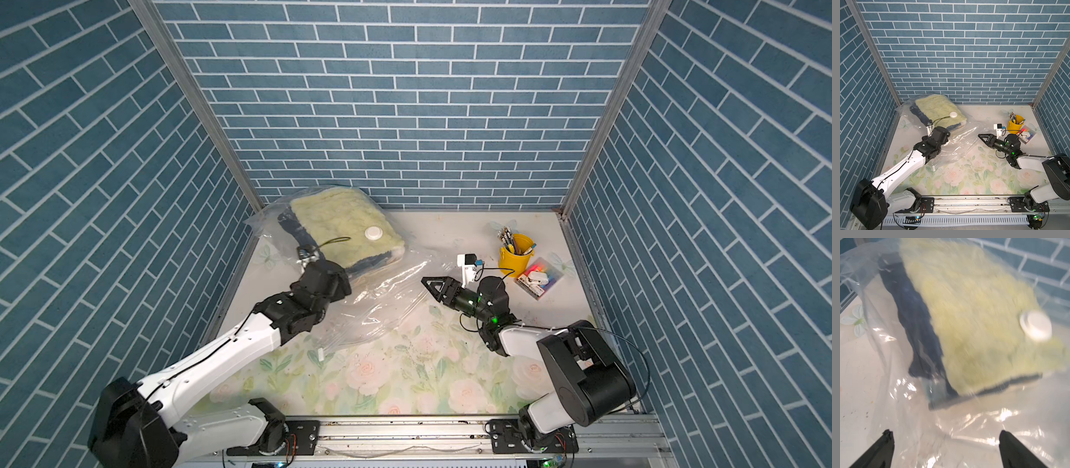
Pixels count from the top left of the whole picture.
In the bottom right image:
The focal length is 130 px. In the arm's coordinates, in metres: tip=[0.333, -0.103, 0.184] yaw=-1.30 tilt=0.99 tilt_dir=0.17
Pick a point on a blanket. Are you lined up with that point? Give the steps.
Blanket: pixel (975, 317)
Where the gripper would land, going straight down: (931, 436)
Gap right in the picture: about 0.043 m
Gap up in the picture: about 0.134 m
Picture right, in the arm's axes = (cos(yaw), sin(yaw)) = (cos(-1.30), sin(-1.30)) = (0.267, -0.964)
Picture up, in the arm's axes = (-sin(yaw), cos(yaw)) = (0.964, 0.267)
Move = gap right * picture right + gap up * picture up = 0.043 * (0.267, -0.964) + 0.134 * (0.964, 0.267) = (0.141, -0.006) m
New position = tip + move = (0.333, -0.103) + (0.141, -0.006) = (0.474, -0.109) m
Length of the move = sqrt(0.141^2 + (-0.006)^2) = 0.141 m
Lined up (within 0.02 m)? 0.141 >= 0.02, so no
